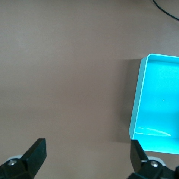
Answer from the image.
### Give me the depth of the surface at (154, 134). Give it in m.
Approx. 0.568 m

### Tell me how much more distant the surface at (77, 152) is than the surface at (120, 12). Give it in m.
Approx. 0.113 m

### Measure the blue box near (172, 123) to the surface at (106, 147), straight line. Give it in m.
Approx. 0.288 m

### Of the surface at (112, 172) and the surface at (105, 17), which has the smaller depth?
The surface at (105, 17)

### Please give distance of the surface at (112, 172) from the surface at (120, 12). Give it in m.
Approx. 0.645 m

